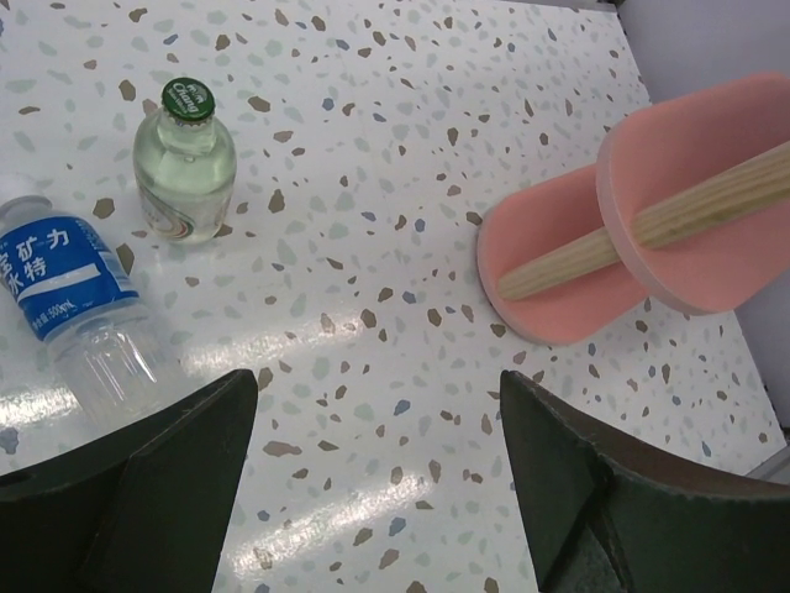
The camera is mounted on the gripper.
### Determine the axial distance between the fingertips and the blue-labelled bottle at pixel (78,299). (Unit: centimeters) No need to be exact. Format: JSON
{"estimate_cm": 13}

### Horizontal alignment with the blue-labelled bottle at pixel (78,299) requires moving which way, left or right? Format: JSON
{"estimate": "left"}

